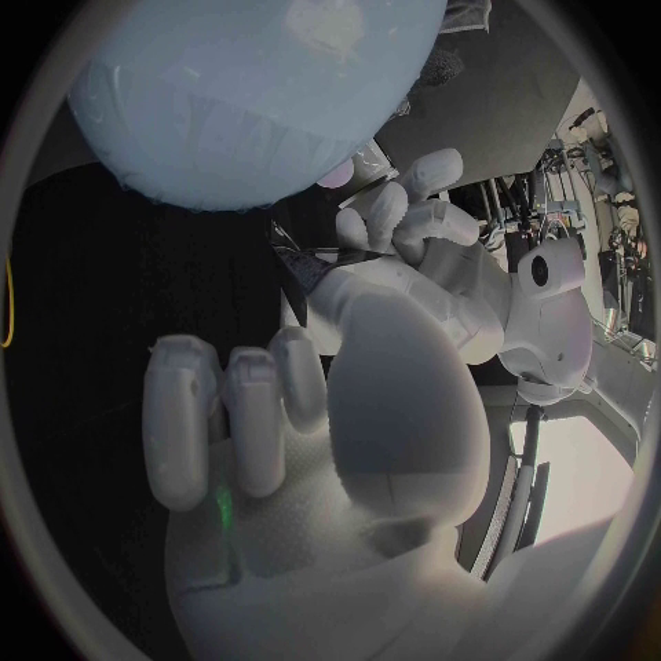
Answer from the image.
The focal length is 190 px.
Q: The point at (360, 174): less than 20 centimeters from camera? (Y/N)
A: N
Q: Tell me the distance from the viewpoint to the point at (430, 149).
A: 28.2 centimeters
Q: Determine whether the point at (404, 131) is located at a distance greater than 11 centimeters from the camera. (Y/N)
A: Y
Q: How far is the point at (430, 149) from the point at (360, 174)?
A: 16.2 centimeters
